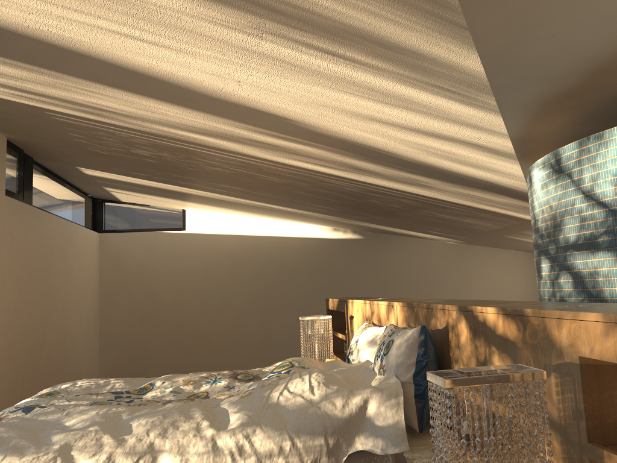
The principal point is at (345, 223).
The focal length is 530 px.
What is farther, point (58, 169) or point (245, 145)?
point (58, 169)

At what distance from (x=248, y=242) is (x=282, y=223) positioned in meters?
0.54

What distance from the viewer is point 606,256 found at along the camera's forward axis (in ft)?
8.09

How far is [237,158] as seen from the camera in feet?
14.4

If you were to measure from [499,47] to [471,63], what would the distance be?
0.52 feet

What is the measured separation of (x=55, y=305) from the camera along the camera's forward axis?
548cm

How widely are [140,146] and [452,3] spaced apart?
3173 mm

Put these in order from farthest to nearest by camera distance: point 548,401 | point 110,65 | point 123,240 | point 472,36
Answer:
point 123,240 → point 110,65 → point 472,36 → point 548,401

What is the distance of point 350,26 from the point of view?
2138 millimetres

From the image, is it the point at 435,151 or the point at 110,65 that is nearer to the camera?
the point at 110,65

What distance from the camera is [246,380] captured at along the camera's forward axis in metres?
2.88

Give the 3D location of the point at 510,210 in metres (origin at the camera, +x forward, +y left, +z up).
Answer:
(5.32, -1.65, 0.13)

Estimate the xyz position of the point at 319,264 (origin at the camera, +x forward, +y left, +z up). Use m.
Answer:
(7.62, 0.37, -0.58)

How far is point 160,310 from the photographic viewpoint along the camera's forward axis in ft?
23.5

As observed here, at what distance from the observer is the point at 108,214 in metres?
7.29

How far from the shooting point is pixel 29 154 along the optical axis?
5.01 metres

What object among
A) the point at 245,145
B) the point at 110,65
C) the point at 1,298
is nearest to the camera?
the point at 110,65

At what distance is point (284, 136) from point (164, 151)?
1.29 m

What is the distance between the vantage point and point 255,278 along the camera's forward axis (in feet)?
24.4

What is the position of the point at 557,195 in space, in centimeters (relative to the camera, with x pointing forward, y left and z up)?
(281, -111, 15)

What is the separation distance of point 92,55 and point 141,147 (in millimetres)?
1749

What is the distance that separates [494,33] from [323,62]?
2.60 ft
